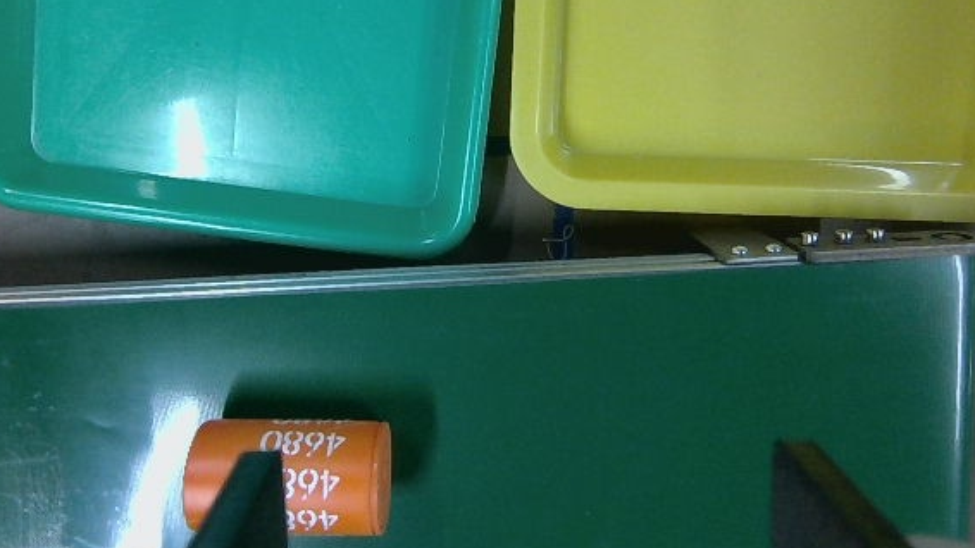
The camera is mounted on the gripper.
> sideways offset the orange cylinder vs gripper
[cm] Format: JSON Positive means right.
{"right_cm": -6.4}
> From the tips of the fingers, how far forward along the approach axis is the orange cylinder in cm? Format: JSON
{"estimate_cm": 15.5}
